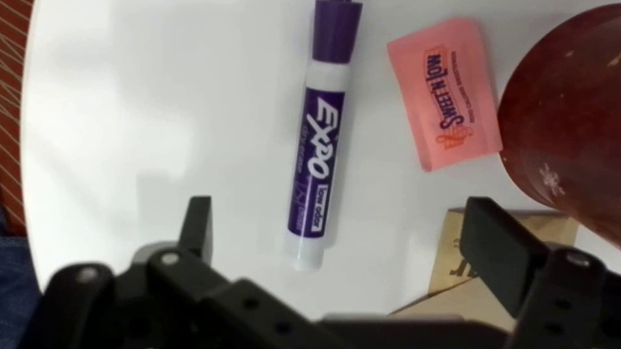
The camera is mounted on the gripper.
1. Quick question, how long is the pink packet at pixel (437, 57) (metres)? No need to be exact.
About 0.06 m.
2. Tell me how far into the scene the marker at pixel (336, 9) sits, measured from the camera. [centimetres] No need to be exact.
About 17 cm.
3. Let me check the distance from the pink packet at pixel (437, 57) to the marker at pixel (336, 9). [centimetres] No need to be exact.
About 5 cm.
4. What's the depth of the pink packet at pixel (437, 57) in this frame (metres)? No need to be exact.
About 0.19 m.
